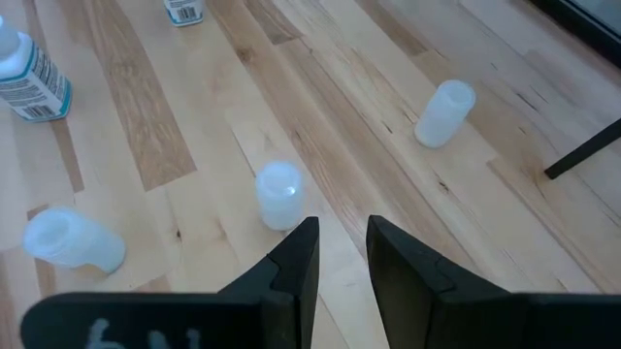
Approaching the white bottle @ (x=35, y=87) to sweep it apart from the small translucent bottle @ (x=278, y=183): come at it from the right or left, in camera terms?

right

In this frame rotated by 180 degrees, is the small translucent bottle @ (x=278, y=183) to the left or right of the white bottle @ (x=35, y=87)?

left

